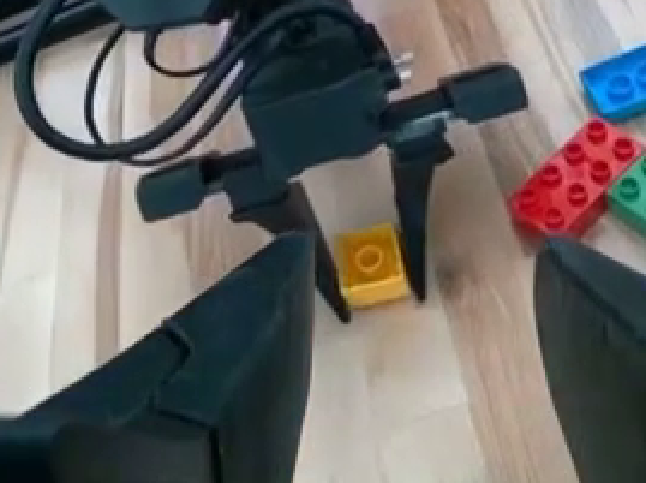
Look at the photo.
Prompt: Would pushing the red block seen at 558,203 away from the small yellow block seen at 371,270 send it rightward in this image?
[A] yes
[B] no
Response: A

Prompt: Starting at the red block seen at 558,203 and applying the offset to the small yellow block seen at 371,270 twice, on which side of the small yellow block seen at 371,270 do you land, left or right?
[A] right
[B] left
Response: B

